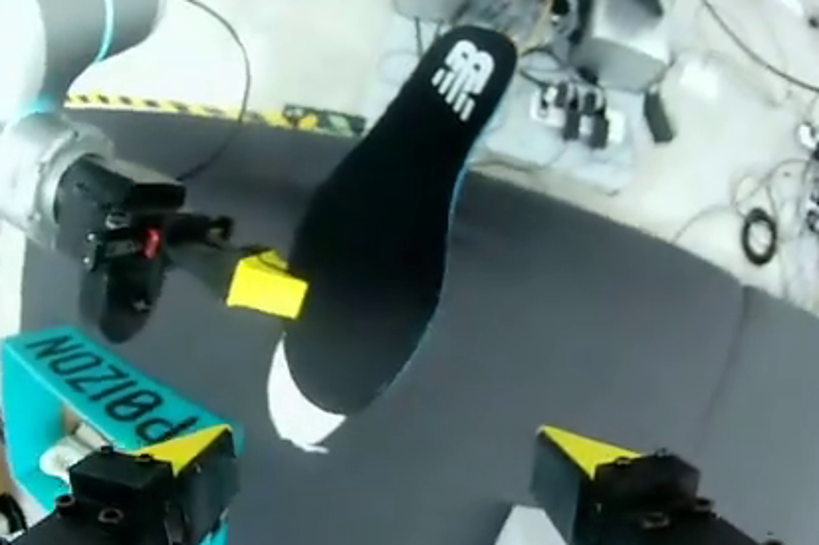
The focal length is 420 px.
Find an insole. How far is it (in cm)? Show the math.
Location: (371, 236)
Endpoints: (313, 198), (447, 243)
Size in the image = √((447 − 313)² + (243 − 198)²) = 141 px
True size ≈ 7.8 cm
Distance from the camera = focal length × true size / size in the image = 420 × 7.8 / 141 = 23.2 cm
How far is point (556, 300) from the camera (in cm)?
45.2
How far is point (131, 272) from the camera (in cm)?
23.0
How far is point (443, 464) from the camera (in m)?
0.484
